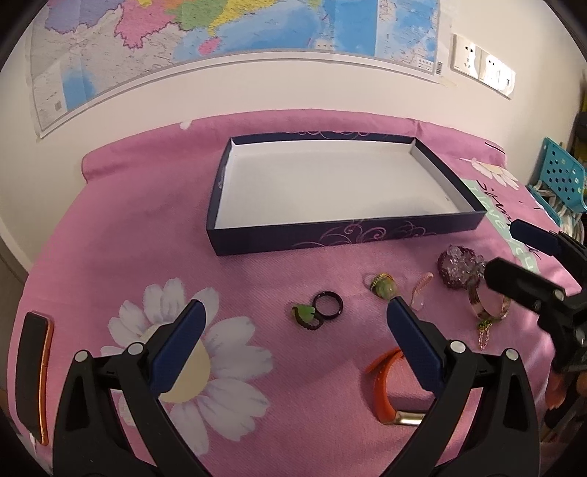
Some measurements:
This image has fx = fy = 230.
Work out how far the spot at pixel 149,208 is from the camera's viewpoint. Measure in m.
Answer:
0.230 m or so.
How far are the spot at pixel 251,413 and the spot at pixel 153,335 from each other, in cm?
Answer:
Close to 7.9 cm.
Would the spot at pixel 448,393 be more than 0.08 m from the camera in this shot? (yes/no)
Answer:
no
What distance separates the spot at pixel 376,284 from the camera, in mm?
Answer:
Maybe 159 mm.
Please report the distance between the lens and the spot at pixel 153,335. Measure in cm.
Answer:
That's 7.3 cm.
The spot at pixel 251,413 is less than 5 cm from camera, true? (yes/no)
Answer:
no
